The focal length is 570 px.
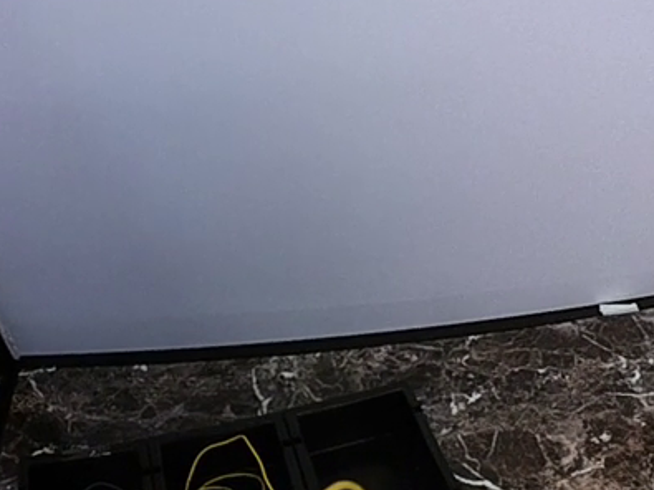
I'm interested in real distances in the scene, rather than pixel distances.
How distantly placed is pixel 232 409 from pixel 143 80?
1.127ft

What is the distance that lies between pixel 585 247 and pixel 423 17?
1.212 feet

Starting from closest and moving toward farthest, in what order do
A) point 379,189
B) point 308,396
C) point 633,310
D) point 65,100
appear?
point 65,100 → point 379,189 → point 308,396 → point 633,310

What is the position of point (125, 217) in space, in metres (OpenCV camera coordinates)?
(-0.196, -0.027, 0.529)

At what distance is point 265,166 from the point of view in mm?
520

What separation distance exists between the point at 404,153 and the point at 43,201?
35.2 centimetres

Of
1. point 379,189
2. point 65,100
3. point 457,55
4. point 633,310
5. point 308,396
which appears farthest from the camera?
point 633,310

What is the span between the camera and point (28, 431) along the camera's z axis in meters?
0.531

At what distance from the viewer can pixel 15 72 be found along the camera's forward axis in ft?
1.365

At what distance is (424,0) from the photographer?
44.3cm

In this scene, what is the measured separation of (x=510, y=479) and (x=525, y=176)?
0.308m

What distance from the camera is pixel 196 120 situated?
1.568ft

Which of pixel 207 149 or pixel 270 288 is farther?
pixel 270 288

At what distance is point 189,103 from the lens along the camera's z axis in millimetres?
467

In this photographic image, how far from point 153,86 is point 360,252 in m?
0.276

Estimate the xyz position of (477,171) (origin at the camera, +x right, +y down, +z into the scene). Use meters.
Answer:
(0.154, -0.074, 0.561)

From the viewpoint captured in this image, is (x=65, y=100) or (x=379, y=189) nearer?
(x=65, y=100)

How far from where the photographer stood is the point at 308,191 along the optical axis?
54.4 cm

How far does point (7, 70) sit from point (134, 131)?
0.128 m

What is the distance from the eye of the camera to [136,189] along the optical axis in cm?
51.2

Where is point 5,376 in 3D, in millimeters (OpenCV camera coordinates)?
(-394, 167, 613)

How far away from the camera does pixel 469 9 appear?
0.452m

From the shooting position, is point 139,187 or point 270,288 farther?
point 270,288
